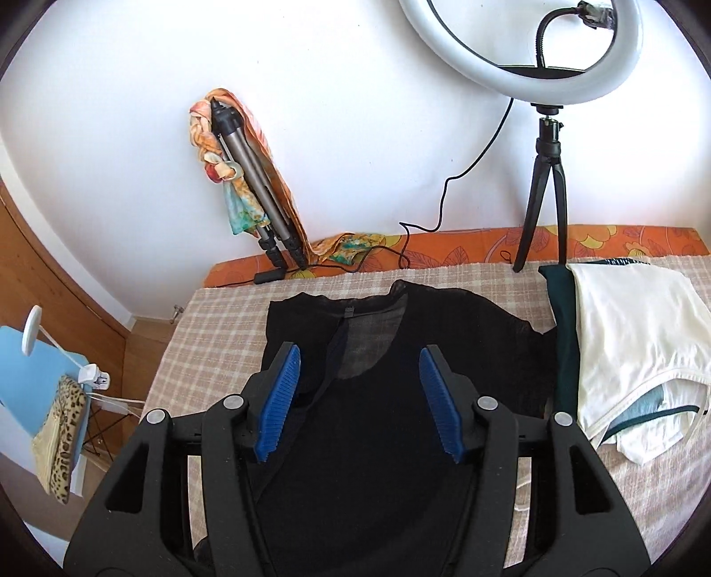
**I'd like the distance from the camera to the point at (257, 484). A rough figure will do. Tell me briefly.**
Estimated at 24 cm.

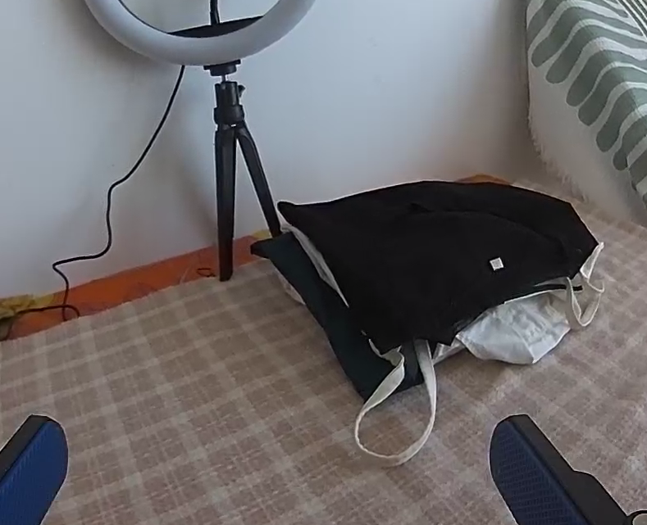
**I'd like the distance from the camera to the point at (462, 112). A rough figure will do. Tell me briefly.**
Estimated at 78 cm.

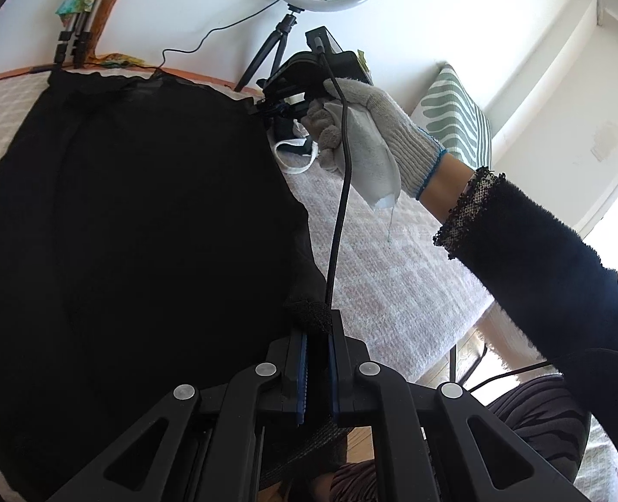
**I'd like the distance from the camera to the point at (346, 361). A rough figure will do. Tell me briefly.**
Estimated at 8 cm.

